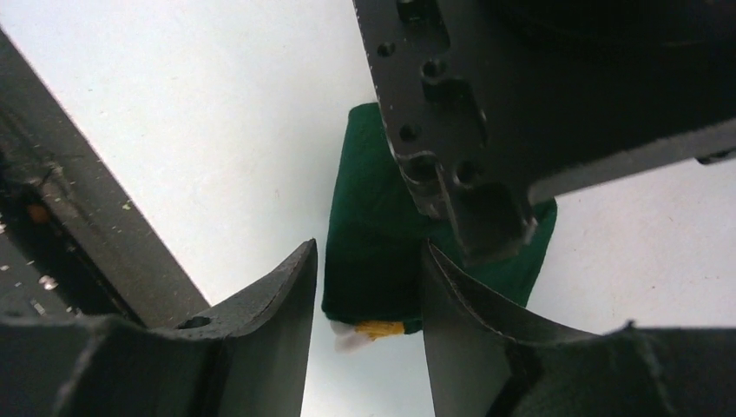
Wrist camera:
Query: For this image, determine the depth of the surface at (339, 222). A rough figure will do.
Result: approx. 146 mm
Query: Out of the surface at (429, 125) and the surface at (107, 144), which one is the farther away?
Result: the surface at (107, 144)
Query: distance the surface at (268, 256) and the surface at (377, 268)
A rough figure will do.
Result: approx. 49 mm
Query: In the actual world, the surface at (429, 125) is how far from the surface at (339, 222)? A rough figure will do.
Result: approx. 87 mm
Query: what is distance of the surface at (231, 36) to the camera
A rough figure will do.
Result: approx. 150 mm
